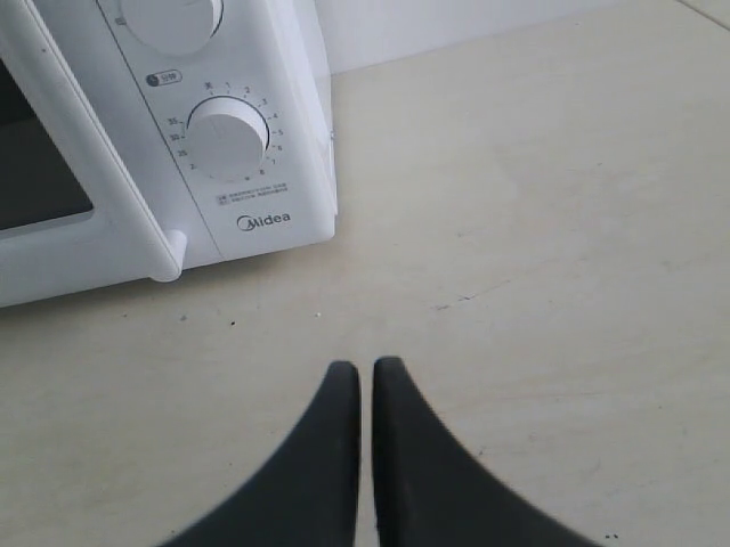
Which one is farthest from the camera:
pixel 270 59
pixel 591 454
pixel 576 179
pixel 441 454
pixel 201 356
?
pixel 576 179

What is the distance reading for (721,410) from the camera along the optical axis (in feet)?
0.864

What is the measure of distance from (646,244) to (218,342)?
0.278 meters

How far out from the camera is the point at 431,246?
15.52 inches

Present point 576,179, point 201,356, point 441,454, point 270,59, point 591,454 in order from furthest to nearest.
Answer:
1. point 576,179
2. point 201,356
3. point 270,59
4. point 591,454
5. point 441,454

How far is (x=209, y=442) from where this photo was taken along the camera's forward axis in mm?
309

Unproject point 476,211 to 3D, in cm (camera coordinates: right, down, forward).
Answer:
(8.3, -2.8, 41.4)

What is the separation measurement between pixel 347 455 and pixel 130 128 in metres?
0.298

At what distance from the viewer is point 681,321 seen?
0.305 metres

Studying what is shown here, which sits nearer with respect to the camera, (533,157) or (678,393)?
(678,393)

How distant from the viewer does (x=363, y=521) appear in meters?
0.261

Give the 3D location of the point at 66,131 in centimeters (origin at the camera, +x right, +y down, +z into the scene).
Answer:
(-15.5, -6.2, 29.6)

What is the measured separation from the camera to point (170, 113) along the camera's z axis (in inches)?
12.74

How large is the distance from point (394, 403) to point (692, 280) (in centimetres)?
29.4

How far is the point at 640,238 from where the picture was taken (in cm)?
35.9

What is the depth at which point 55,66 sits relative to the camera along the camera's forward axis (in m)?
0.272

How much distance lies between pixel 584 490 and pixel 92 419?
0.273 m

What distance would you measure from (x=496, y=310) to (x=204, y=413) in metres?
0.181

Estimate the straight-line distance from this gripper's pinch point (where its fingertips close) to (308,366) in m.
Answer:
0.220

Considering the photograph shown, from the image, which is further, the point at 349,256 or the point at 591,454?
the point at 349,256

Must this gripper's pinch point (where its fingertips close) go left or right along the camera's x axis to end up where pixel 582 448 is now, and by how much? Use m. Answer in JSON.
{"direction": "right", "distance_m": 0.100}

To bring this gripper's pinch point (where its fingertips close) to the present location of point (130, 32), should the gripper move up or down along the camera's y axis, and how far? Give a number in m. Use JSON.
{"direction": "up", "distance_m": 0.146}

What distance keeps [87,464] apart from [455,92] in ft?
1.468

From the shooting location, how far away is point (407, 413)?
0.092 metres

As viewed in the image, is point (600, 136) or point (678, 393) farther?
point (600, 136)

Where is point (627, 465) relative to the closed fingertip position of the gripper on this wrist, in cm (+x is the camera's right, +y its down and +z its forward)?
(11.6, 6.3, 13.3)

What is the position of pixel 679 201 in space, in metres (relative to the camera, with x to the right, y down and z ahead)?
(0.211, -0.032, 0.379)
